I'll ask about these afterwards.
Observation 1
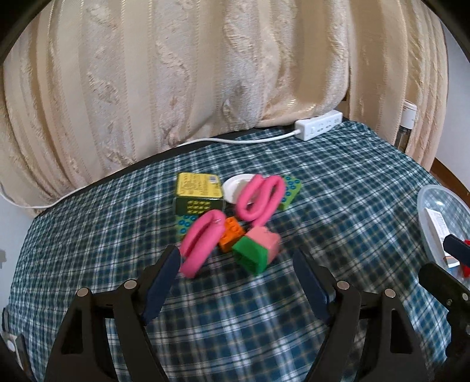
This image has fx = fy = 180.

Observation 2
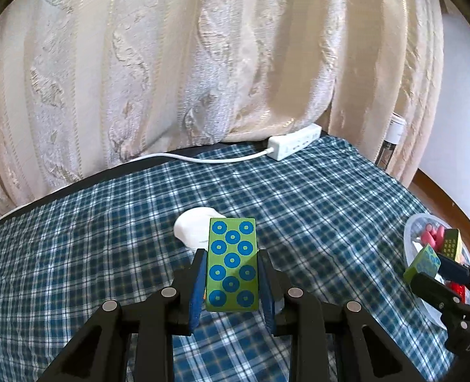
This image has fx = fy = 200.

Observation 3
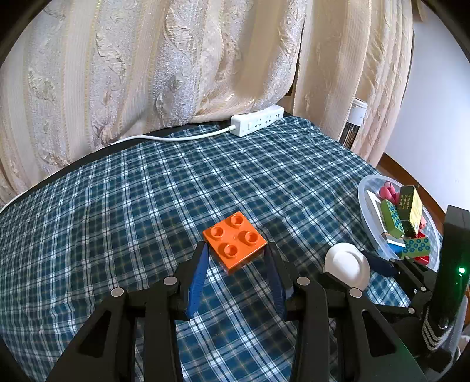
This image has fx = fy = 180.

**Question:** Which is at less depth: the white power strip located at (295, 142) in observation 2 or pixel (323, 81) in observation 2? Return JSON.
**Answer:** {"estimate": "pixel (323, 81) in observation 2"}

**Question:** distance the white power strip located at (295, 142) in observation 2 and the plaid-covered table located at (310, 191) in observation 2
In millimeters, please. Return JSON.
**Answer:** {"estimate_mm": 135}

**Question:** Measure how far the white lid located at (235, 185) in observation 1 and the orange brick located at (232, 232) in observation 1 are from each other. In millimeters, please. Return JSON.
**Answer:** {"estimate_mm": 84}

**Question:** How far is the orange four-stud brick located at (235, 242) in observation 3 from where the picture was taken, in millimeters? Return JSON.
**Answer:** {"estimate_mm": 113}

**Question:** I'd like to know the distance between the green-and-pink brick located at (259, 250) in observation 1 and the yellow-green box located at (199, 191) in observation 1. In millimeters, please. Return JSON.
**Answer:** {"estimate_mm": 110}

